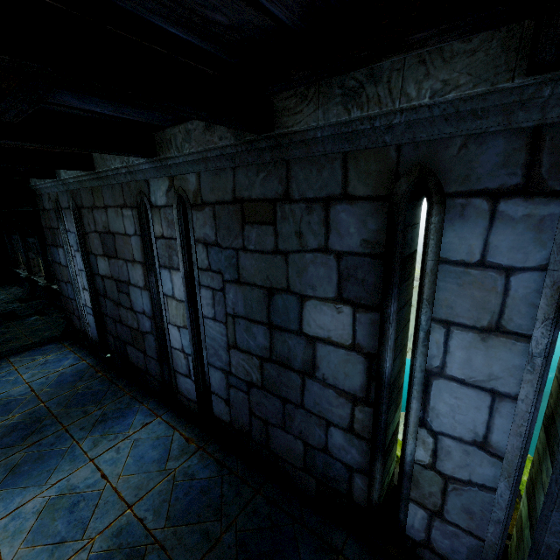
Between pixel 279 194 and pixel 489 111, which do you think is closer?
pixel 489 111

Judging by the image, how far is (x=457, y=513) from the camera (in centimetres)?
239

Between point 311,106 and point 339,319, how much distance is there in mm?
1825

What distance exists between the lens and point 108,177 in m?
4.61

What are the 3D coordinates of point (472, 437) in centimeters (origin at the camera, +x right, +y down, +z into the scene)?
(150, 122, 218)

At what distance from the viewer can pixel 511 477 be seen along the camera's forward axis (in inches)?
81.2

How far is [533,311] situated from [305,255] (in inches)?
67.2

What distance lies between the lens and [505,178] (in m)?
1.72

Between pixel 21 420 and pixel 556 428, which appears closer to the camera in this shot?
pixel 556 428

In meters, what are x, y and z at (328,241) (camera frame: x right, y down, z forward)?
(0.44, -0.35, 2.52)

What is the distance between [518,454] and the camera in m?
2.00

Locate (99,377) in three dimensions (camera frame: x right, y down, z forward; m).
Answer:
(-3.89, 2.10, 6.03)

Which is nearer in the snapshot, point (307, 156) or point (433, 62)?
point (433, 62)

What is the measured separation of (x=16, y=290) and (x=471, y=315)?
21587 millimetres

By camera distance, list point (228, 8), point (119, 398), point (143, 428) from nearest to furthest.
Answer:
1. point (228, 8)
2. point (143, 428)
3. point (119, 398)

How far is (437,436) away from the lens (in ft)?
7.66

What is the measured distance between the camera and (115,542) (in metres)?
3.05

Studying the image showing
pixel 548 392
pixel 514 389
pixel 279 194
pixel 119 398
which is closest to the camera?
pixel 514 389

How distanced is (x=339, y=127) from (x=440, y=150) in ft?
2.46

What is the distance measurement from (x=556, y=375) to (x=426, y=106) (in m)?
2.27

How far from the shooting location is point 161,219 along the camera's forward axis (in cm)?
403

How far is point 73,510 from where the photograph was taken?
3.38 m

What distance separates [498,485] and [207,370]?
3430 mm
